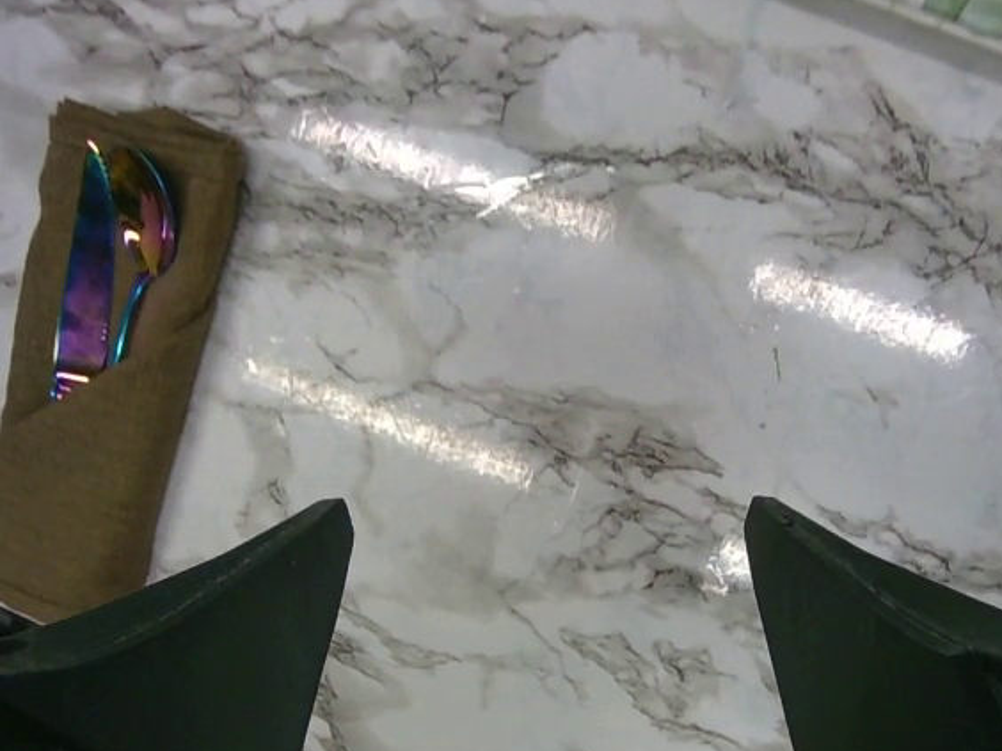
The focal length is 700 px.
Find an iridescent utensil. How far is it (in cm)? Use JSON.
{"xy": [89, 290], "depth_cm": 30.1}
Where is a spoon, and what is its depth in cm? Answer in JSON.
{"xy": [139, 196], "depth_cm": 28.7}
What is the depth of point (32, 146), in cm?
32.6
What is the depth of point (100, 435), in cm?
30.9
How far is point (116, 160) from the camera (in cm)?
28.6
